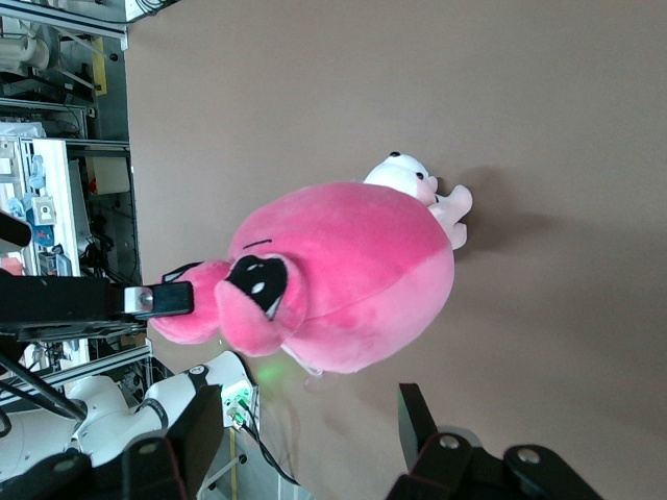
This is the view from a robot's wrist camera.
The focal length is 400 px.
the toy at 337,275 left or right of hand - Right
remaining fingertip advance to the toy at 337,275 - 7.3 centimetres
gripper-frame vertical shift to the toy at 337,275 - 3.8 centimetres up
